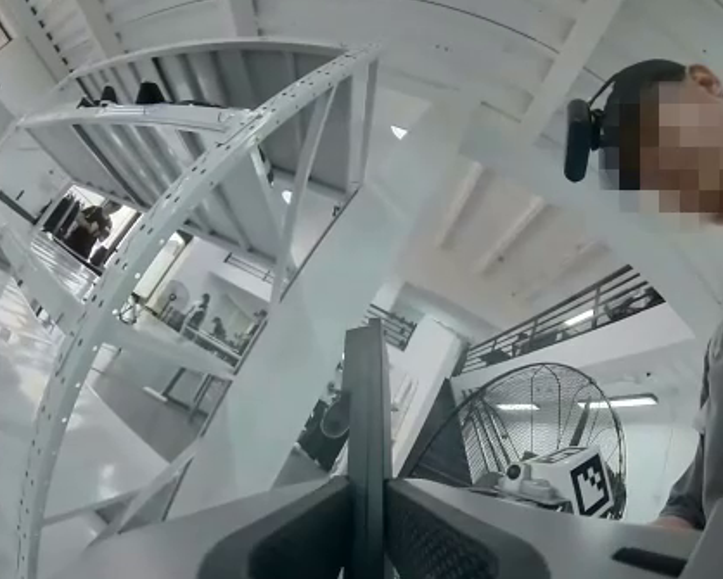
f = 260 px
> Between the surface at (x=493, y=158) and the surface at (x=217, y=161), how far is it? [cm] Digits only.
151.2
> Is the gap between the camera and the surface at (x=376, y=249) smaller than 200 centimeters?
yes
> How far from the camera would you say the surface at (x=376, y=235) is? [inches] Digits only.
34.8
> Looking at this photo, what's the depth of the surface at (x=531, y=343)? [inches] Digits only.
138.4
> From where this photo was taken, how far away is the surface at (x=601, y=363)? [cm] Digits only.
192.2
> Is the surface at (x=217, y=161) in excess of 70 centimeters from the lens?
no
